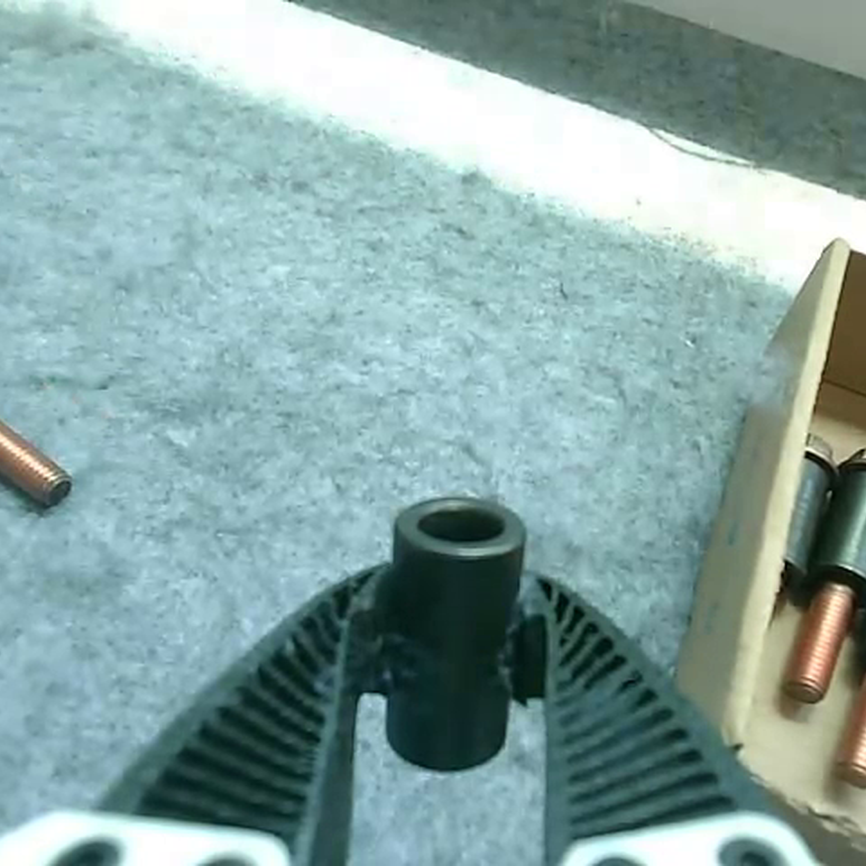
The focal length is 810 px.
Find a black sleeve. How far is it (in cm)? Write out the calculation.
Position in the image: (453, 623)
Edge pixels: (429, 770), (458, 499)
Span in the image = √((458 − 429)² + (770 − 499)²) = 273 px
Actual span ≈ 3.9 cm
Distance from the camera = focal length × actual span / span in the image = 810 × 3.9 / 273 = 11.6 cm
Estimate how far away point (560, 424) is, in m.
0.239
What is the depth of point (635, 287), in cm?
28.0
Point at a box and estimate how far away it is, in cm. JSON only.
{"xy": [747, 543], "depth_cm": 17.4}
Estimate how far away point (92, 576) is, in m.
0.193
